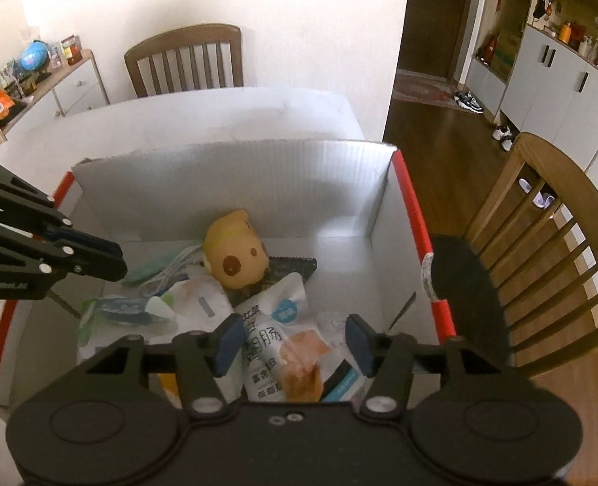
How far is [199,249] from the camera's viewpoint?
0.895 ft

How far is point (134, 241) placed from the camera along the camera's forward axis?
27.9 centimetres

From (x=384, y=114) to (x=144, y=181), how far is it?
4.046ft

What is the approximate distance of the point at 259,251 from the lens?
0.20 m

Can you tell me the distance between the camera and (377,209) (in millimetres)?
254

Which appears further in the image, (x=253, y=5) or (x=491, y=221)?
(x=491, y=221)

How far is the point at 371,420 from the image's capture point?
0.05 metres

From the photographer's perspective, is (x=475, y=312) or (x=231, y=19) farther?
(x=231, y=19)

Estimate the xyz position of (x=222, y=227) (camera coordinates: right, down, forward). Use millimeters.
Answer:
(-61, -13, 227)

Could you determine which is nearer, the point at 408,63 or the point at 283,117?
the point at 283,117

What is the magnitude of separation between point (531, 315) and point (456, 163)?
4.493 feet

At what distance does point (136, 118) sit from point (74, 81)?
0.83 metres

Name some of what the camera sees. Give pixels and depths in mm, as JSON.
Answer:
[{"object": "snack pouch", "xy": [278, 337], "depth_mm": 172}]

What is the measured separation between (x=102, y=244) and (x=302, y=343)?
14.2 centimetres

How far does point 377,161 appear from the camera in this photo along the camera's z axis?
0.696 ft

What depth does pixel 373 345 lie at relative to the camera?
0.319 ft

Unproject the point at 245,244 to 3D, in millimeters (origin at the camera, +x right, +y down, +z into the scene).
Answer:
(-38, 1, 204)

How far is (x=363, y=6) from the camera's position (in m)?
0.81
